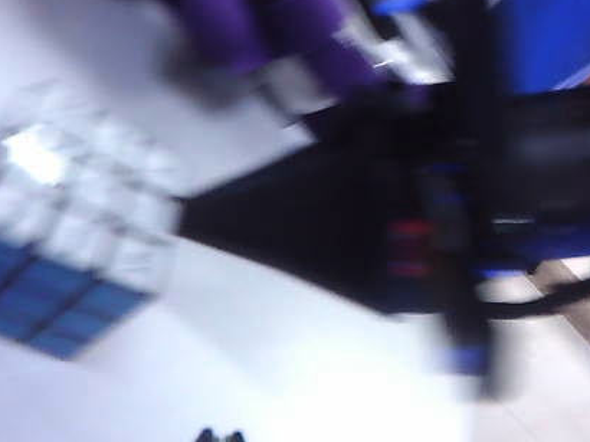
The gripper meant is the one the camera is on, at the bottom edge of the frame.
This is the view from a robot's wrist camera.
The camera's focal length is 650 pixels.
To line up with the cube, the gripper must shift left.
In the pointing direction, the distance still to close between the jaws and the cube is 9 cm.
